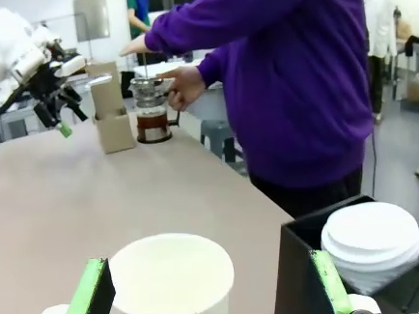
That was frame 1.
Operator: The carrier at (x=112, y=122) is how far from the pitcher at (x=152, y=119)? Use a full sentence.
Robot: The distance separating the pitcher at (x=152, y=119) and the carrier at (x=112, y=122) is roughly 10.7 cm.
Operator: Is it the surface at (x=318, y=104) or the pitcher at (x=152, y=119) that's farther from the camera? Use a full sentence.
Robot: Of the surface at (x=318, y=104) and the pitcher at (x=152, y=119), the more distant from the viewpoint is the pitcher at (x=152, y=119).
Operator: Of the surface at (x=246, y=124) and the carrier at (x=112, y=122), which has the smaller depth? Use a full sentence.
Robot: Between the carrier at (x=112, y=122) and the surface at (x=246, y=124), the nearer to the camera turns out to be the surface at (x=246, y=124).
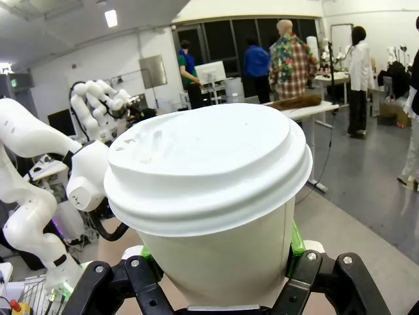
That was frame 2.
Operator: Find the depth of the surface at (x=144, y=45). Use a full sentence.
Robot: The camera is separated from the surface at (x=144, y=45) by 558.8 cm.
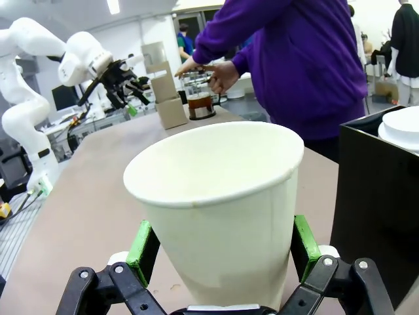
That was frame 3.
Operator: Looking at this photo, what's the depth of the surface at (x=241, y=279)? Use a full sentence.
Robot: The distance between the lens and the surface at (x=241, y=279) is 9.5 cm.
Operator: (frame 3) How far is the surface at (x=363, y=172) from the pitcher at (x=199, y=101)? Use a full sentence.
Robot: The estimated distance from the pitcher at (x=199, y=101) to the surface at (x=363, y=172) is 69.6 cm.
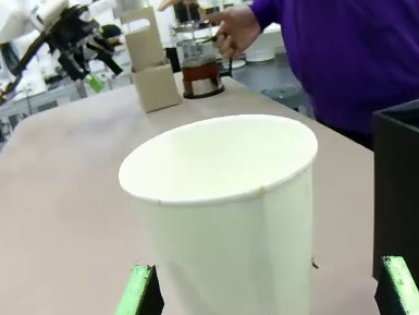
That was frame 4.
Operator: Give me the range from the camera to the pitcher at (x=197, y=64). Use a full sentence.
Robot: The depth of the pitcher at (x=197, y=64) is 86.9 cm.
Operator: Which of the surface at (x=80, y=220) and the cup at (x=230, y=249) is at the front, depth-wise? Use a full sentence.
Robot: Of the surface at (x=80, y=220) and the cup at (x=230, y=249), the camera is closer to the cup at (x=230, y=249).
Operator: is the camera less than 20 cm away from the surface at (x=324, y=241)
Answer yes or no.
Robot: No.
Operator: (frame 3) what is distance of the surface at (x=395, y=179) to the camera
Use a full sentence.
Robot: Looking through the camera, the surface at (x=395, y=179) is about 13.1 cm away.
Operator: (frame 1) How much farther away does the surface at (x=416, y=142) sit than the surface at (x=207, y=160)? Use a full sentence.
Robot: The depth gap between the surface at (x=207, y=160) and the farther surface at (x=416, y=142) is 232.1 cm.
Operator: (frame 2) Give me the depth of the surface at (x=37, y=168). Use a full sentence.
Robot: In camera coordinates, the surface at (x=37, y=168) has a depth of 208.6 cm.
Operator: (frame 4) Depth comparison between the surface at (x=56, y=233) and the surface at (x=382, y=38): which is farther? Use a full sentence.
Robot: Between the surface at (x=56, y=233) and the surface at (x=382, y=38), the object deeper in the scene is the surface at (x=382, y=38).
